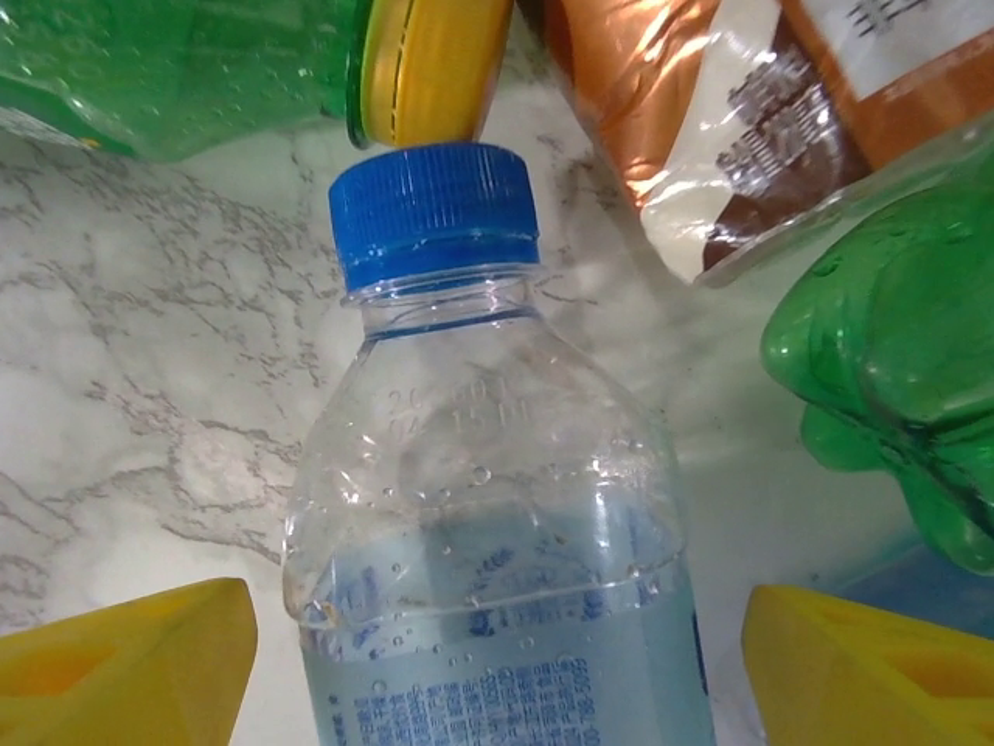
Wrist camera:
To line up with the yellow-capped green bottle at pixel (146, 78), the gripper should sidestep left.
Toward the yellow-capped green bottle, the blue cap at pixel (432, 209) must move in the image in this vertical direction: up.
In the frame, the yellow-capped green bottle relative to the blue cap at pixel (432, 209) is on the left.
